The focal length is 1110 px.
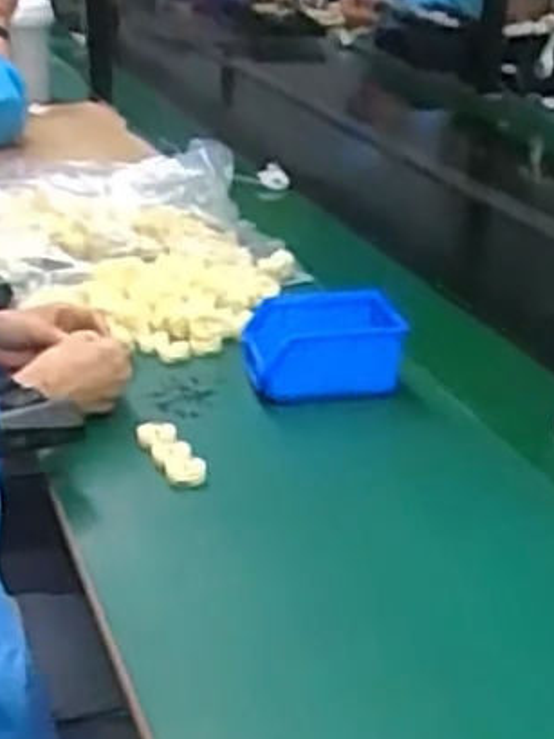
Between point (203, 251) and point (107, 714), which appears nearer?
point (107, 714)

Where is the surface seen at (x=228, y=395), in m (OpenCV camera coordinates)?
(-0.046, 0.026, 1.073)

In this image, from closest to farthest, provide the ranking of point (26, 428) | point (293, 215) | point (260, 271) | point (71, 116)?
point (26, 428), point (260, 271), point (293, 215), point (71, 116)

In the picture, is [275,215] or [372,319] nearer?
[372,319]

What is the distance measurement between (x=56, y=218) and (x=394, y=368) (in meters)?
0.544

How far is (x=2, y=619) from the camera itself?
1030 mm

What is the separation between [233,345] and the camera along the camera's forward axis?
1.166m

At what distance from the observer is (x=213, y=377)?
1.097 m

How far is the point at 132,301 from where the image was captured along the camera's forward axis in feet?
3.763

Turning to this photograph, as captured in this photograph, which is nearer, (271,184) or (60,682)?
(60,682)

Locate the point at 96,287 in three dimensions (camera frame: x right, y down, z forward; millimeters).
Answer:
(-187, -83, 1191)

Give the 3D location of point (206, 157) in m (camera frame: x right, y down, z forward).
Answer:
(-0.087, -0.266, 1.456)

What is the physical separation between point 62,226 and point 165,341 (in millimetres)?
318

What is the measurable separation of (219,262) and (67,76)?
1.305 metres

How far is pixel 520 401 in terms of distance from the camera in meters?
1.084

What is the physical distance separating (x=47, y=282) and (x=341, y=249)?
1.697 feet

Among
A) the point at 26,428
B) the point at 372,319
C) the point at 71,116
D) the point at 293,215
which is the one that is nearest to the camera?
the point at 26,428

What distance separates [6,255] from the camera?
1331 millimetres

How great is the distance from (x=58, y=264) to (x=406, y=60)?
69.47 inches

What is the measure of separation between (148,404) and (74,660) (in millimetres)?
265

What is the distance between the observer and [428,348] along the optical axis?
3.828ft

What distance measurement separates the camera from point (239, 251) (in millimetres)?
1362

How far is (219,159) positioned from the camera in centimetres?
144.6
